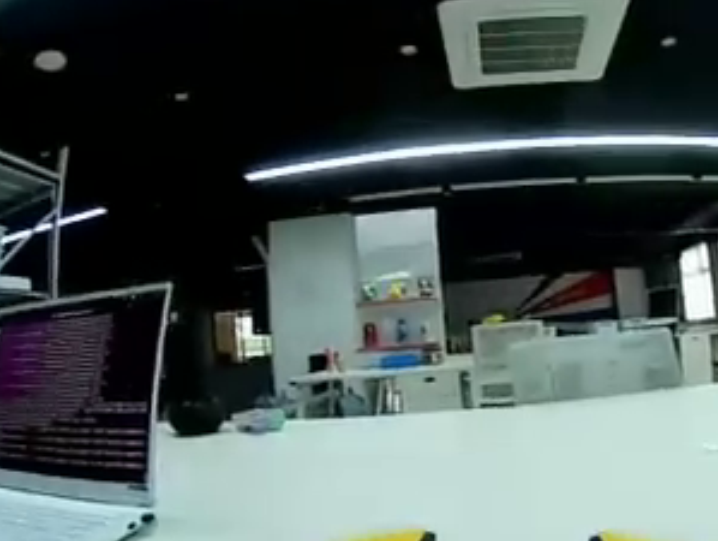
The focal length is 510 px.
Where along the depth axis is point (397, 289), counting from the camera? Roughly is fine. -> 4.2 m
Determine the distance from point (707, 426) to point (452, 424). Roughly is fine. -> 0.5 m
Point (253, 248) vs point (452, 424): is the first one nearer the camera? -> No
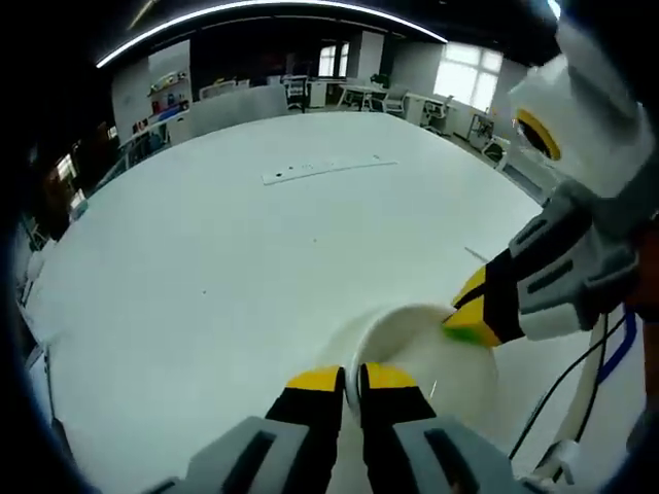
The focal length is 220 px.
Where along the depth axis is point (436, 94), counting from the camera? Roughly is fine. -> 3.6 m
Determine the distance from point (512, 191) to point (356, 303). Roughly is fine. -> 0.6 m
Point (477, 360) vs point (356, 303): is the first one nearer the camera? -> Yes
